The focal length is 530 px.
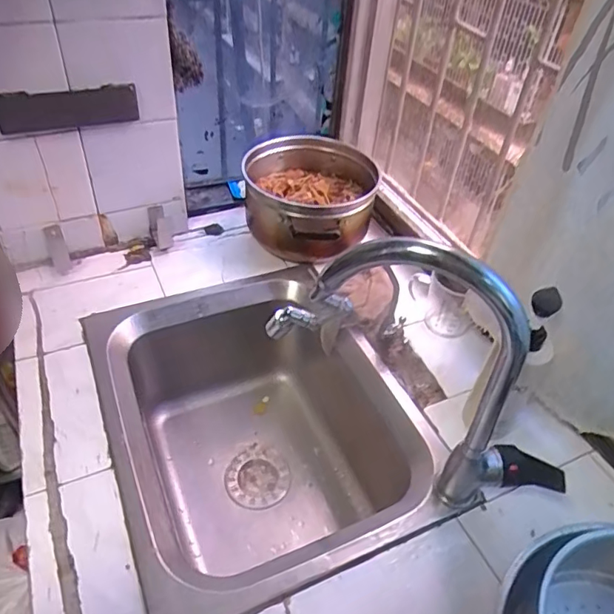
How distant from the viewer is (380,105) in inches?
44.69

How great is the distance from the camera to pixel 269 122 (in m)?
1.15

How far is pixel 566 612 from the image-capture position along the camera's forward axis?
0.54 meters

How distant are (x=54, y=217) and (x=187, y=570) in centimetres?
59.0

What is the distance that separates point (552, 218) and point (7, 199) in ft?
2.56

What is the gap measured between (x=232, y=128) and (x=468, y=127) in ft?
1.53

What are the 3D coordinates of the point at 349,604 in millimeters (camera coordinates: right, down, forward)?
(45, 312, 550)

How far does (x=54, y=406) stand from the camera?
2.270ft

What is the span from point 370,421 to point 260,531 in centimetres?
34.1

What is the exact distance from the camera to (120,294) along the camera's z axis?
0.85 meters

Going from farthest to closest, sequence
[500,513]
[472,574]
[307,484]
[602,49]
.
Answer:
[307,484] → [500,513] → [472,574] → [602,49]

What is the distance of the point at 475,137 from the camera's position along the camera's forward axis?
0.98 metres

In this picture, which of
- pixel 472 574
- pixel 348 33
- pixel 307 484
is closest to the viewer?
pixel 472 574

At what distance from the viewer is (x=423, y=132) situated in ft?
3.33

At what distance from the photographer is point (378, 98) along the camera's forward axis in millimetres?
1127

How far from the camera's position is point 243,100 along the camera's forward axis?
1.06 meters

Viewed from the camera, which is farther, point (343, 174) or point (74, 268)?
point (343, 174)

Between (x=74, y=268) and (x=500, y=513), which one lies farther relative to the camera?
(x=74, y=268)

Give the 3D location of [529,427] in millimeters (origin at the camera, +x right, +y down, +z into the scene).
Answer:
(306, 167, 724)

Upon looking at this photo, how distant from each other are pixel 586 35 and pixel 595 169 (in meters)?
0.13

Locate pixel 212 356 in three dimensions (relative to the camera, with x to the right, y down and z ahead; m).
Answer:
(-0.163, 0.085, 0.910)

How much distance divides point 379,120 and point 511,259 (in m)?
0.59

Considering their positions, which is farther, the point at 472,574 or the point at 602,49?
the point at 472,574
